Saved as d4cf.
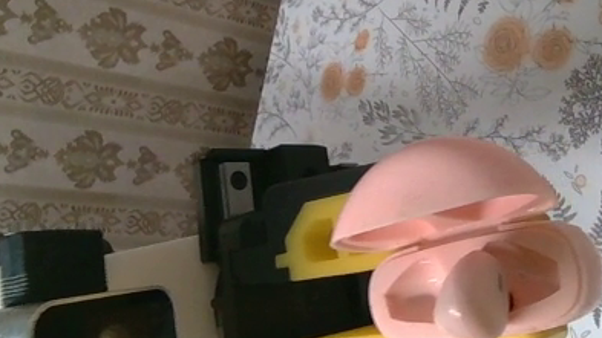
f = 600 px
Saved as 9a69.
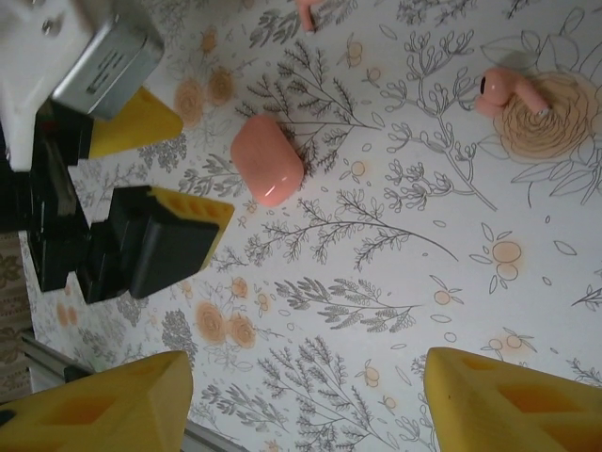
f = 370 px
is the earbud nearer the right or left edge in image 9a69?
right
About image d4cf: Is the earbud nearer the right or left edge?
right
